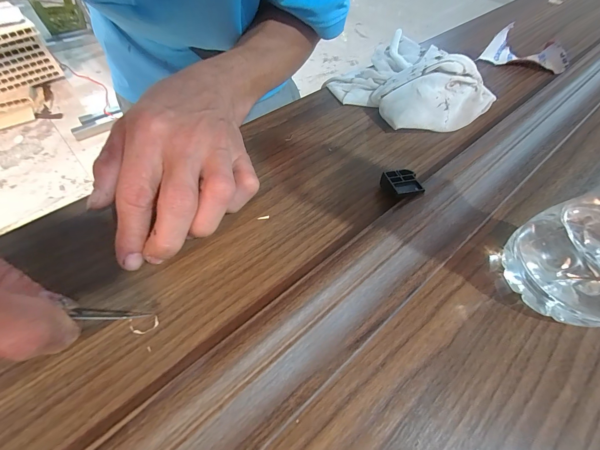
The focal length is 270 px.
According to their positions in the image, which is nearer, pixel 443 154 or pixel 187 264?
pixel 187 264

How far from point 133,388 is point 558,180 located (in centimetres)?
31.8

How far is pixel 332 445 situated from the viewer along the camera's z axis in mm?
117

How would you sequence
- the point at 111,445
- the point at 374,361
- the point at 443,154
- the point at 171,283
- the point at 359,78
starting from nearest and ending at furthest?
the point at 111,445 → the point at 374,361 → the point at 171,283 → the point at 443,154 → the point at 359,78

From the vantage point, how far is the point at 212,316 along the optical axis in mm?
148

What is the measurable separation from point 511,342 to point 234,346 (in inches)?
5.71

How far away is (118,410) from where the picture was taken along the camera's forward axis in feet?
0.405

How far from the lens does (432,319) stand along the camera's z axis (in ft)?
0.486

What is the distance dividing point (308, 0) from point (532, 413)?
0.346 m

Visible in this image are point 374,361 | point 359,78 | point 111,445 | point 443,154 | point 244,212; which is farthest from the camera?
point 359,78

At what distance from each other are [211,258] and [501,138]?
0.246 m

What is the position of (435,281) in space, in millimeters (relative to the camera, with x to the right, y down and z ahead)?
(81, 34, 160)

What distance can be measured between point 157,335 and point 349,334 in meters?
0.102

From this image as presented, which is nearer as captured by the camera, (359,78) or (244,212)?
(244,212)

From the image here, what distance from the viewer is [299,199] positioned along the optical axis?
195mm

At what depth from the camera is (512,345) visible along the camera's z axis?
0.464 feet

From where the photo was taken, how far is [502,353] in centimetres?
13.9

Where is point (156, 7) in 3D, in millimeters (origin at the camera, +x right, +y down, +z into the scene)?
(-131, -198, 242)

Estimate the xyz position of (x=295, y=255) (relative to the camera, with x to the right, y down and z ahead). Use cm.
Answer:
(-0.3, 2.0, 17.0)

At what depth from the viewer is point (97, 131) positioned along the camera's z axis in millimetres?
1614

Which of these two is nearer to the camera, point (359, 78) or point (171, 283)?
point (171, 283)

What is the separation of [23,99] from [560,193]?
279.8 centimetres

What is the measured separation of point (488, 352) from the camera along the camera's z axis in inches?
5.48
